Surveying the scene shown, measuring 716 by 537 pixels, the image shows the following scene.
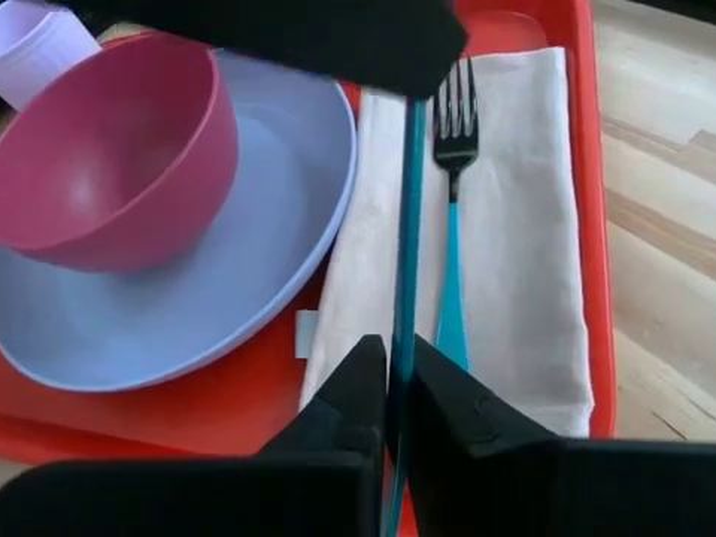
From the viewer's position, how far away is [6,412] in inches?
11.00

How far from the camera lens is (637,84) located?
0.274 m

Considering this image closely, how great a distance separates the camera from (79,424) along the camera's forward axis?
26.2cm

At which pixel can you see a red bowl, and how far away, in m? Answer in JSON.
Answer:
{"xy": [109, 149], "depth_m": 0.309}

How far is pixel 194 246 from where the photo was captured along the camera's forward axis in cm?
29.1

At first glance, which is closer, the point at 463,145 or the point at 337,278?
the point at 337,278

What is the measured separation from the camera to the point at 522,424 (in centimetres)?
6.5

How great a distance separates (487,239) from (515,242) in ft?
0.045

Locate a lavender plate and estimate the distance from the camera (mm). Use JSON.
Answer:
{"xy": [227, 299], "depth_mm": 265}

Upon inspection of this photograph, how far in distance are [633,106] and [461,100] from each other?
0.092m

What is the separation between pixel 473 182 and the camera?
261 mm

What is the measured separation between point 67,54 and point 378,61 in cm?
38.2

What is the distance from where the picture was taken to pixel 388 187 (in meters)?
0.267

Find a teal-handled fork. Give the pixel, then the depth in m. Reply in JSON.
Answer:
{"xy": [454, 194], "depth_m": 0.256}

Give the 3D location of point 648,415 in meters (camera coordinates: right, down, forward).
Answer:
(0.115, 0.058, 0.193)

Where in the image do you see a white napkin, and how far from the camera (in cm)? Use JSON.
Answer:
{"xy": [527, 224], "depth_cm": 23.4}

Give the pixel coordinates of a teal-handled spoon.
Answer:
[409,224]

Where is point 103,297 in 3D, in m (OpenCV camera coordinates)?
(-0.157, 0.018, 0.291)

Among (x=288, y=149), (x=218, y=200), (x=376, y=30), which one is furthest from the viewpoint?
(x=288, y=149)

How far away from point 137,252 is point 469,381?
20.1 cm

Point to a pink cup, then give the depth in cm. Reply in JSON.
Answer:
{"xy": [32, 44], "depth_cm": 33.1}

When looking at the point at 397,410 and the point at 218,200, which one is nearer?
the point at 397,410

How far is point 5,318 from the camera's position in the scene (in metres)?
0.276
